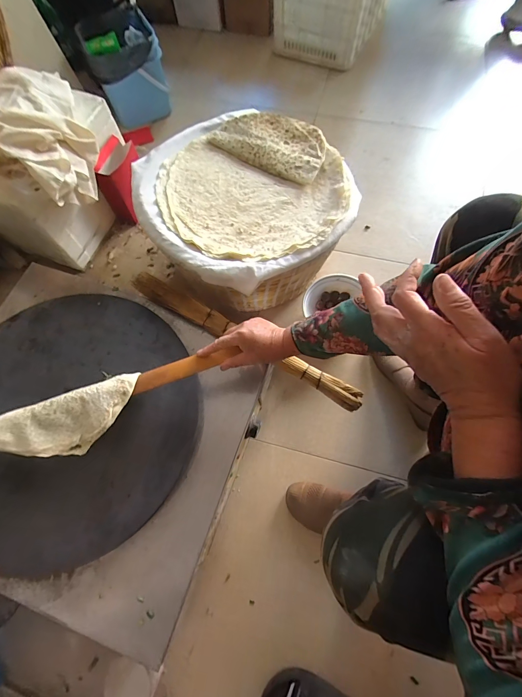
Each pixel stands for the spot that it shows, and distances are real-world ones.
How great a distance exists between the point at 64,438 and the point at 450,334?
1.861 ft

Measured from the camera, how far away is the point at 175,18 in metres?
1.680

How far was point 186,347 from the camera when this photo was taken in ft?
2.253

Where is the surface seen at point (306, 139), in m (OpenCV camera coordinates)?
(0.109, -0.503, 0.756)

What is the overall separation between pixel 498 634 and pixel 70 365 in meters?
0.721

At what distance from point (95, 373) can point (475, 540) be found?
0.641m

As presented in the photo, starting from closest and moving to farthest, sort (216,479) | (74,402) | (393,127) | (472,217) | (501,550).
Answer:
(501,550)
(472,217)
(74,402)
(216,479)
(393,127)

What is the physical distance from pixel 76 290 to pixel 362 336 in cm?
65.9

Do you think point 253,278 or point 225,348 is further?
point 253,278

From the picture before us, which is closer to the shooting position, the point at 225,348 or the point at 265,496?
the point at 225,348

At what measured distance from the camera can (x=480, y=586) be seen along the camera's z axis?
0.227m

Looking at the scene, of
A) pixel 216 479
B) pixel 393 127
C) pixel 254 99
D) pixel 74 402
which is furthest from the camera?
pixel 254 99

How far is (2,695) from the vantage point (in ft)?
1.921

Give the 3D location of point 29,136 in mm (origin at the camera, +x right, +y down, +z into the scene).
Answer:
(-528, -483, 714)

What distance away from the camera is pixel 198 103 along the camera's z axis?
1.327m

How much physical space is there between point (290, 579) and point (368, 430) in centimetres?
36.9

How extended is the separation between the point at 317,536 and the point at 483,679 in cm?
52.3

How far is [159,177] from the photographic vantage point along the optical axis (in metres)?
0.739

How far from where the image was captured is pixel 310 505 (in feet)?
2.211

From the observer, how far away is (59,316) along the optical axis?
684mm

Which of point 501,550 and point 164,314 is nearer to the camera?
point 501,550

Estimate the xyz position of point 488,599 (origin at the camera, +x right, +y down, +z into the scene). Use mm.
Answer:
(162, 179, 223)

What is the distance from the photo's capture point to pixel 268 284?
0.704m
